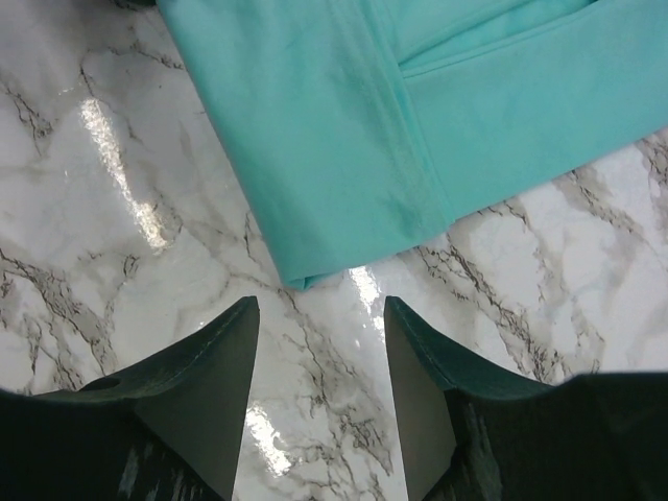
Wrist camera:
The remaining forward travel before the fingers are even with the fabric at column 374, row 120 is 12 centimetres.
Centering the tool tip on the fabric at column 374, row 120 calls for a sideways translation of 3 centimetres to the right.
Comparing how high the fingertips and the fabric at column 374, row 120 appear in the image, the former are lower.
